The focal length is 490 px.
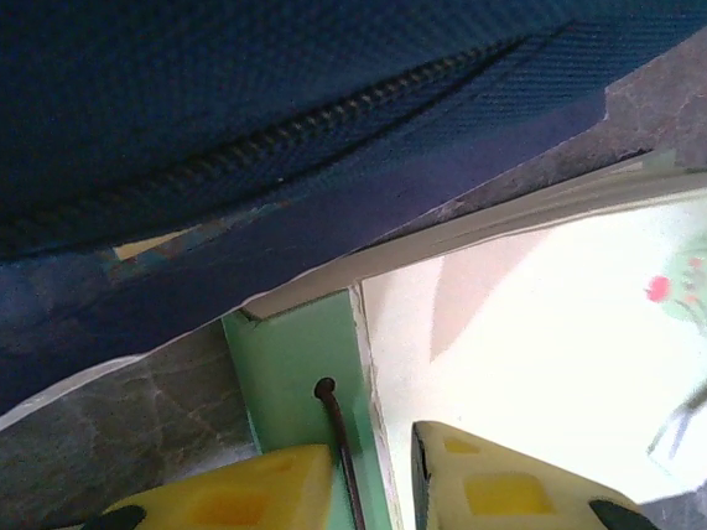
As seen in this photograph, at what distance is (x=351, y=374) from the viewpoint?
8.9 centimetres

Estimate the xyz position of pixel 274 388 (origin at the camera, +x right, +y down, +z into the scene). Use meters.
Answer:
(-0.013, 0.021, 0.083)

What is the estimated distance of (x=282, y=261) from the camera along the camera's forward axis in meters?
0.080

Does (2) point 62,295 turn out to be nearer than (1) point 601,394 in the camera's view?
Yes

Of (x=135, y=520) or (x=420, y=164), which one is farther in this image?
(x=420, y=164)

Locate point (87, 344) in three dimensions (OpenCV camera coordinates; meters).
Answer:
(-0.038, 0.011, 0.069)

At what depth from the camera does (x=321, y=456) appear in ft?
0.273

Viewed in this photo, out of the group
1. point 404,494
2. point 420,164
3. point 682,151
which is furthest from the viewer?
point 682,151

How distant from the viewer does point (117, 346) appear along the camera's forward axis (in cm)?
6.9

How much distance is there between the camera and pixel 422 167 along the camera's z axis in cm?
8.9

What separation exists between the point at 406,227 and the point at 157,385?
0.060m

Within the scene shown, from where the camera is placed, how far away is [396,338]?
0.326ft

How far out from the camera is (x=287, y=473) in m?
0.073

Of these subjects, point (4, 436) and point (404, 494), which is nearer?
point (4, 436)

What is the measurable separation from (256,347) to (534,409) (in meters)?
0.077

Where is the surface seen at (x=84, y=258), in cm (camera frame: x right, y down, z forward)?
(-3.7, -0.1, 6.8)

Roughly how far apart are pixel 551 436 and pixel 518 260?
2.17 inches

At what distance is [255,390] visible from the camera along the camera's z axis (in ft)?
0.274

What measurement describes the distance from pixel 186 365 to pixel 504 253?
68mm

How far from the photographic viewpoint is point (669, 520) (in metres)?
0.221

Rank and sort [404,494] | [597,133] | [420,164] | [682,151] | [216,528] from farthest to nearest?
[682,151] → [597,133] → [404,494] → [420,164] → [216,528]

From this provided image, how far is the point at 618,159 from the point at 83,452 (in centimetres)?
15.5

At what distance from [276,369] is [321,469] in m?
0.019
